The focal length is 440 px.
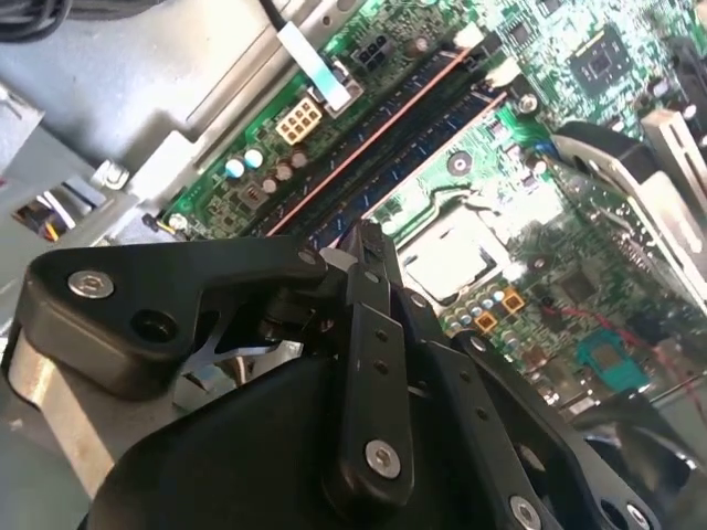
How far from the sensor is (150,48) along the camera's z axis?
19.2 centimetres

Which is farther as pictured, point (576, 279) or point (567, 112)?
point (576, 279)

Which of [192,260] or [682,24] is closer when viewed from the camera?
[192,260]

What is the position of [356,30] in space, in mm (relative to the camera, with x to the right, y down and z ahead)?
(2, -96, 178)

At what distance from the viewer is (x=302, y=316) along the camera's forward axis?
0.11 m

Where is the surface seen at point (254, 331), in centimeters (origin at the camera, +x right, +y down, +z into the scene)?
(-2.3, 1.6, 10.5)

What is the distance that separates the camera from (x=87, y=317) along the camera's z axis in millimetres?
63

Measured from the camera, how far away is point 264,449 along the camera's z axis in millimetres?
63

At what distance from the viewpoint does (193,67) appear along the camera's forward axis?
197 millimetres

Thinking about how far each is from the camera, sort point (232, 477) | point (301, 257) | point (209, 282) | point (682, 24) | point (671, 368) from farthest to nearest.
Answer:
1. point (671, 368)
2. point (682, 24)
3. point (301, 257)
4. point (209, 282)
5. point (232, 477)

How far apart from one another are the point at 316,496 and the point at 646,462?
0.20 meters

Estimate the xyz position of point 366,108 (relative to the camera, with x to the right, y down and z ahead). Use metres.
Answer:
(0.006, -0.068, 0.192)

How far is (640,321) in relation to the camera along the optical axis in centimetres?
25.6

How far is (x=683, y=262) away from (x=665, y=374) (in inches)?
4.43

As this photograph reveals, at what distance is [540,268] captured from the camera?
0.787 ft

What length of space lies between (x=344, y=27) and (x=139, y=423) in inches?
6.62

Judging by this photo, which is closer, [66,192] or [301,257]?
[301,257]

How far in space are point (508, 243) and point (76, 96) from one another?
0.22 meters

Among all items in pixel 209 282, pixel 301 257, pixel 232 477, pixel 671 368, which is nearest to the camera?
pixel 232 477

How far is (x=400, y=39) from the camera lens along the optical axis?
0.18m

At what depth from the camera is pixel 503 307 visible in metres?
0.25

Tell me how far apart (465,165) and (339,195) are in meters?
0.06

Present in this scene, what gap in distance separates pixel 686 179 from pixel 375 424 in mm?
214
